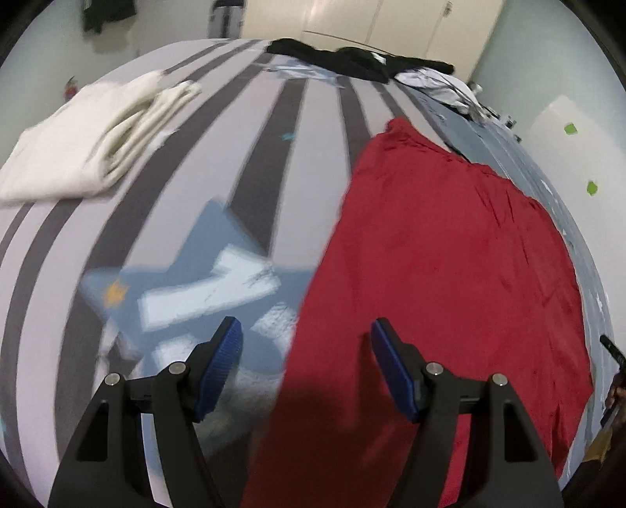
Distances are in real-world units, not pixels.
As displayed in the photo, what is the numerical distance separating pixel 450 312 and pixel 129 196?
291 millimetres

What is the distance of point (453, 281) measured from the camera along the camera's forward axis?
7.08 inches

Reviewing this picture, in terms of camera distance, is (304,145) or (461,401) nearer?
(461,401)

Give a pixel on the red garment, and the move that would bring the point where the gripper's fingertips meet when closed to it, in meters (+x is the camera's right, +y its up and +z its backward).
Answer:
[442,281], offset (0.112, 0.013, -0.046)

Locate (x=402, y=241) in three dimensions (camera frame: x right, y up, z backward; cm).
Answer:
(7.9, 1.2, -19.1)

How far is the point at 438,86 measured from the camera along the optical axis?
557 millimetres

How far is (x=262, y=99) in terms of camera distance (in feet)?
1.006

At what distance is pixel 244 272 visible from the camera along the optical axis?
15.6 centimetres

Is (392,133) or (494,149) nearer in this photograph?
(392,133)

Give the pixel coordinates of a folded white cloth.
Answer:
(81,141)

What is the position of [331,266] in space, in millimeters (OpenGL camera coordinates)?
(17, -8, -168)

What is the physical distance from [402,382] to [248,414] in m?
0.087

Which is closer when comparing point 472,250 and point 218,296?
point 218,296

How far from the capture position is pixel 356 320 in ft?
0.487

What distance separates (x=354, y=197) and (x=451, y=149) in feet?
1.063

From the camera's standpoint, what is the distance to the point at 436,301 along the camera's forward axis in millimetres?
166

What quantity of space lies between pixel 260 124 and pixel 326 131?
3.39 inches

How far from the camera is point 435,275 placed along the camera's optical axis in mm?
179

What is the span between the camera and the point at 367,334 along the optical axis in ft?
0.473

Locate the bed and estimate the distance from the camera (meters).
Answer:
[273, 129], 0.260 meters
